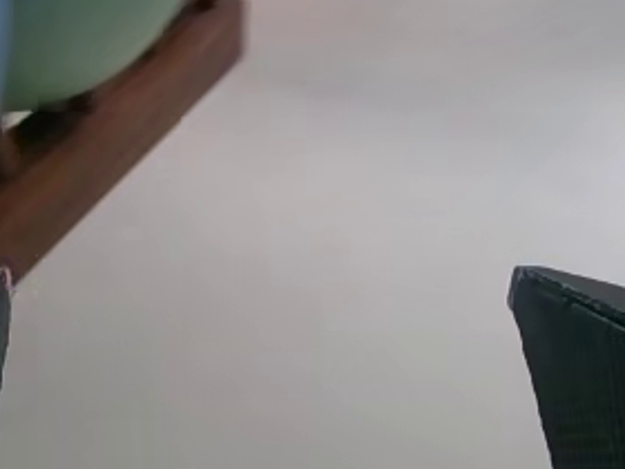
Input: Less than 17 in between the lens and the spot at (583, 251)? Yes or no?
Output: Yes
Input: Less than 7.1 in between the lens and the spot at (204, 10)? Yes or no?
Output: No
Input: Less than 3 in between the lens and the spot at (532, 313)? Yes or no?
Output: No
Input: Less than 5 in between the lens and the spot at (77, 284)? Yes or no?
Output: No
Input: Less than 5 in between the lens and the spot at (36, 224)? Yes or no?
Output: No
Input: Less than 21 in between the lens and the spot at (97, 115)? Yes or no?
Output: Yes
